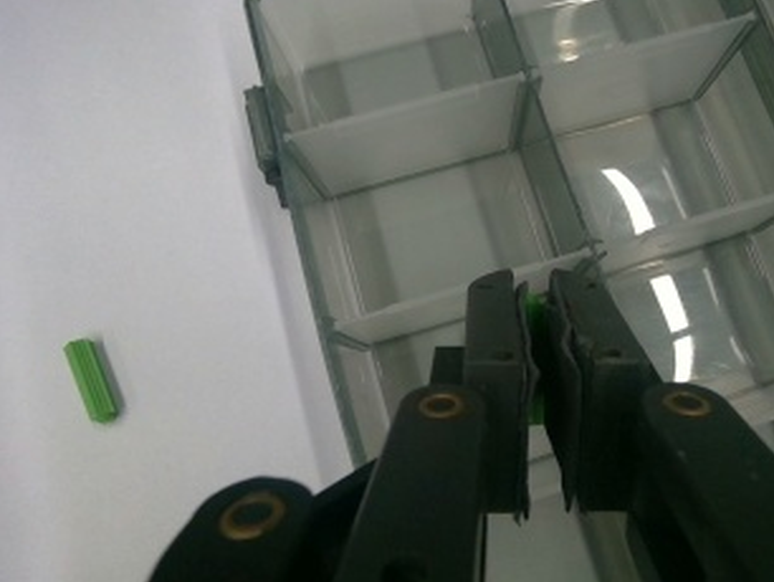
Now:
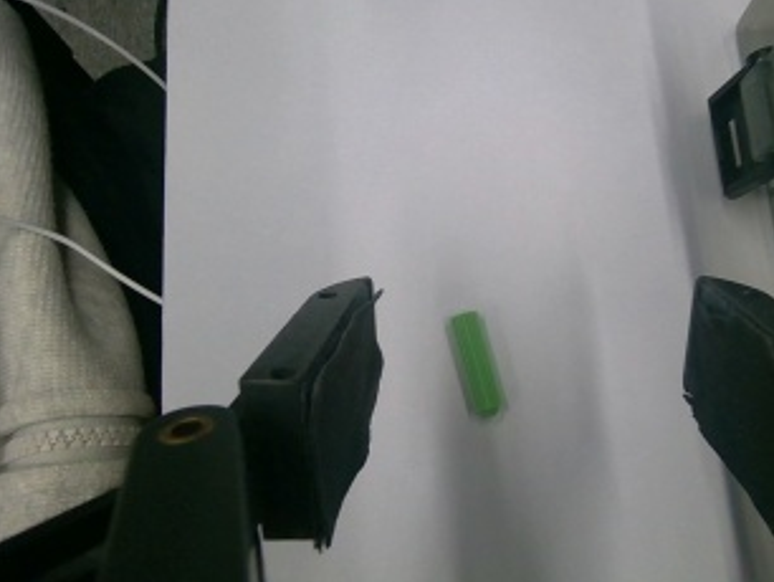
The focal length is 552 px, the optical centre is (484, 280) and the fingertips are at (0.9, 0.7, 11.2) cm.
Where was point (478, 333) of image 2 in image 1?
[90, 356]
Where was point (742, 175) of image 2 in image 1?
[276, 192]
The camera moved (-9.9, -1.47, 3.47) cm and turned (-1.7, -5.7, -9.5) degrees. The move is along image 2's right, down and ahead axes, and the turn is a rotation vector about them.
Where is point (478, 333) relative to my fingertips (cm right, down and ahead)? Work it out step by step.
In image 1: (90, 356)
Lens distortion: small
With the camera's turn undone = (90, 356) rotated by (1.7, 5.7, 9.5) degrees = (163, 278)
Disparity in x = 163 - 478 = -315 px
Pixels from centre = 163 - 484 = -321 px
Depth = (focal length · move right - pixels from centre · move ahead) / disparity = (552 · (-9.9) - (-321) · 3.47) / (-315) = (-5464.8 - (-1113.87)) / (-315) = -4350.93 / (-315) = 13.8 cm
Right of the camera = (x - centre x) · depth / focal length = (478 - 484) · 13.8 / 552 = -0.2 cm
Down from the camera = (y - centre y) · depth / focal length = (333 - 280) · 13.8 / 552 = 1.3 cm
From the fingertips = (right, down, depth) - fingertips = (-0.2, 1.3, 13.8) - (0.9, 0.7, 11.2) = (-1.1, 0.6, 2.6) cm
Between the fingers? no
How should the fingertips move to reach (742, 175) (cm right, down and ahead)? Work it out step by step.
In image 1: (276, 192)
Lens distortion: small
With the camera's turn undone = (276, 192) rotated by (1.7, 5.7, 9.5) degrees = (353, 150)
Disparity in x = 353 - 742 = -389 px
Pixels from centre = 353 - 484 = -131 px
Depth = (focal length · move right - pixels from centre · move ahead) / disparity = (552 · (-9.9) - (-131) · 3.47) / (-389) = (-5464.8 - (-454.57)) / (-389) = -5010.23 / (-389) = 12.9 cm
Right of the camera = (x - centre x) · depth / focal length = (742 - 484) · 12.9 / 552 = 6.0 cm
Down from the camera = (y - centre y) · depth / focal length = (175 - 280) · 12.9 / 552 = -2.5 cm
From the fingertips = (right, down, depth) - fingertips = (6.0, -2.5, 12.9) - (0.9, 0.7, 11.2) = (5.1, -3.2, 1.7) cm
Between the fingers? no
